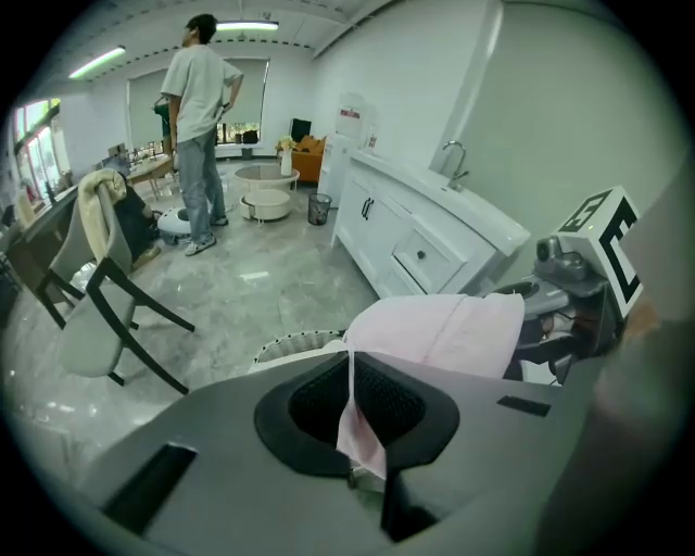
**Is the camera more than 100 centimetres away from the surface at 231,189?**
Yes

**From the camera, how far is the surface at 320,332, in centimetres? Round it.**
46 centimetres

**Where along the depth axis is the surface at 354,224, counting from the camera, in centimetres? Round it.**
109 centimetres

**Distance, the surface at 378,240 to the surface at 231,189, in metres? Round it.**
2.46 metres

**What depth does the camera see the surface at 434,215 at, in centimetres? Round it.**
56 centimetres

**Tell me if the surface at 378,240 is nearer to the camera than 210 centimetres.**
Yes

